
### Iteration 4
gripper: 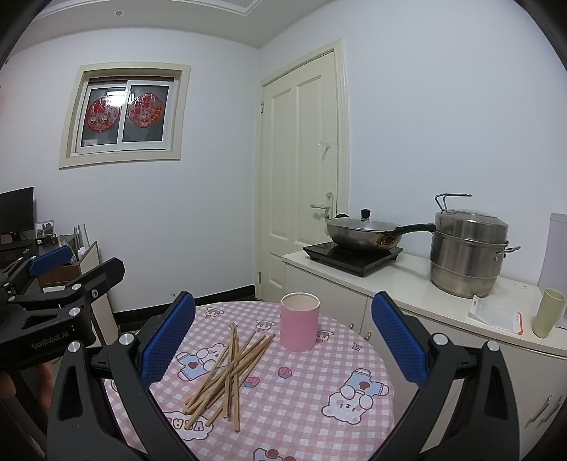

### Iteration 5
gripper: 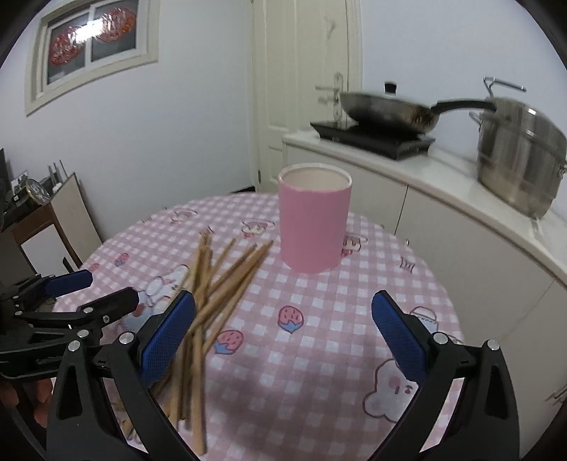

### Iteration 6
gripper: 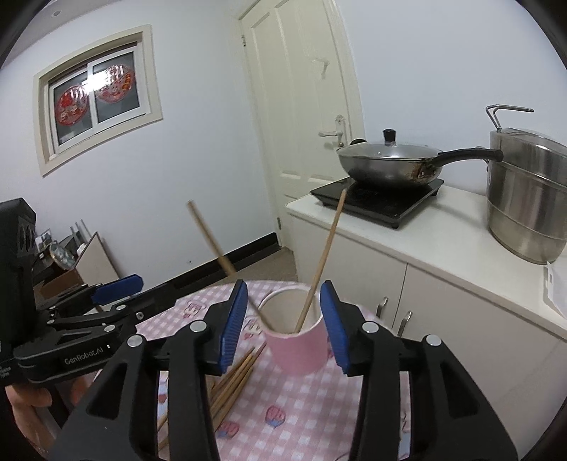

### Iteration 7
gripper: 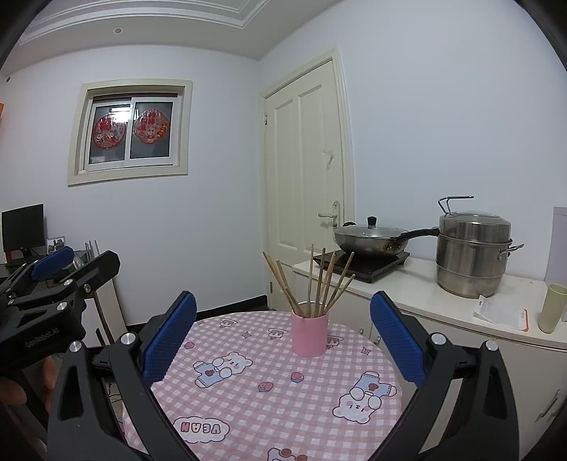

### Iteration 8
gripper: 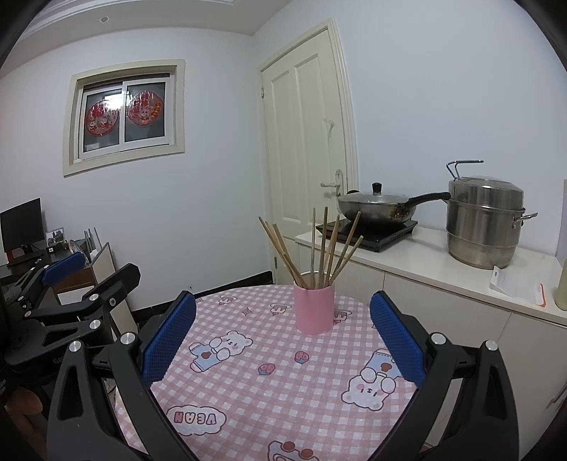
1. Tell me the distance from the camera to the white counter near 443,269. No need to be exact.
18 inches
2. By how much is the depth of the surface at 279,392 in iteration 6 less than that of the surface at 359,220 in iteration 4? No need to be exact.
25 inches
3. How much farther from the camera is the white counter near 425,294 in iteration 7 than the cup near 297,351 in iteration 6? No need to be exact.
12 inches
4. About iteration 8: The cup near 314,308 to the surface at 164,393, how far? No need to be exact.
12 inches
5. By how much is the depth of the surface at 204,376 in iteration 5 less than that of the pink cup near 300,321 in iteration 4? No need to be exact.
10 inches
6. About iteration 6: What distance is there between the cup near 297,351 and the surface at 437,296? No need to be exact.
11 inches
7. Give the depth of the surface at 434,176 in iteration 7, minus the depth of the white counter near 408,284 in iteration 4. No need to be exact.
8 inches
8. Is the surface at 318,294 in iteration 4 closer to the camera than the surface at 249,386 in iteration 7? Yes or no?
no
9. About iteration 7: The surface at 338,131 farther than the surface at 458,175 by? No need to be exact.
20 inches
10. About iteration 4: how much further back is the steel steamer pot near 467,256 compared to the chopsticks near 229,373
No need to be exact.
4 inches
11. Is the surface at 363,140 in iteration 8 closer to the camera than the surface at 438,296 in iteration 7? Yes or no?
no
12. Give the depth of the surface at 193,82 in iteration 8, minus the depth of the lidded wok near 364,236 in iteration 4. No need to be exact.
27 inches
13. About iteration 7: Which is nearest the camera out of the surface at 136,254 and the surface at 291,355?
the surface at 291,355
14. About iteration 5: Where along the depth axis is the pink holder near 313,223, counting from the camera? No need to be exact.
9 inches
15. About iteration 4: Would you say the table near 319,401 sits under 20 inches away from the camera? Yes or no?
yes
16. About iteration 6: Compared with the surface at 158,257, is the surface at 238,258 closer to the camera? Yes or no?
no
